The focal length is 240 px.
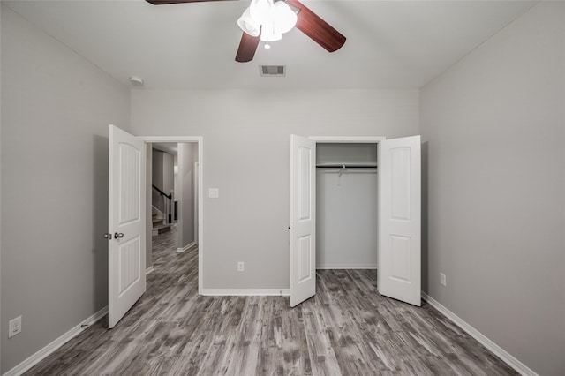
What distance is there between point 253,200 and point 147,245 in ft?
7.12

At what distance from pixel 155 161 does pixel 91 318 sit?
697cm

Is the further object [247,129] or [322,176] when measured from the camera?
[322,176]

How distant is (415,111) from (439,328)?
101 inches

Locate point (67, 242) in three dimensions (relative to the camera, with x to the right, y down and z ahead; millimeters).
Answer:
(-1999, 505, 2213)

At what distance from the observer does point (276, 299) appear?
3020mm

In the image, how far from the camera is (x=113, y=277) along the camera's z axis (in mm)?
2385

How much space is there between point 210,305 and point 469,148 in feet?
10.8

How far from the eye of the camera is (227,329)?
237 cm

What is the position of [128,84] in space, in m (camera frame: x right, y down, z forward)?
(-1.95, -1.31, 3.01)

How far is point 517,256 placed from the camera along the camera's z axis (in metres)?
1.87

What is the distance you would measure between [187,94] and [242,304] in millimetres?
2785

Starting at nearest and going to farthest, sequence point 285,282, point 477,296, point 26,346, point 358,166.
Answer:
1. point 26,346
2. point 477,296
3. point 285,282
4. point 358,166

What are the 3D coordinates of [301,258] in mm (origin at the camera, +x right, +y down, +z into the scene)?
(233, 860, 2916)

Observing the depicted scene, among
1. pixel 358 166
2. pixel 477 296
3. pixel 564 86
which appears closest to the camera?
pixel 564 86

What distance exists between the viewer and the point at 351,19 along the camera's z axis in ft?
6.10

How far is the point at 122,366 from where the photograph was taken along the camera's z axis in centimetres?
188

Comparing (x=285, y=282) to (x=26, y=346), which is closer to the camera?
(x=26, y=346)

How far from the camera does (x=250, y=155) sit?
10.4ft

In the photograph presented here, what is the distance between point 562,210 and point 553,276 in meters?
0.46

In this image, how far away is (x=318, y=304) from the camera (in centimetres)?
289

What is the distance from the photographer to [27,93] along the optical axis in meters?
1.89

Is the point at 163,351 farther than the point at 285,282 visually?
No
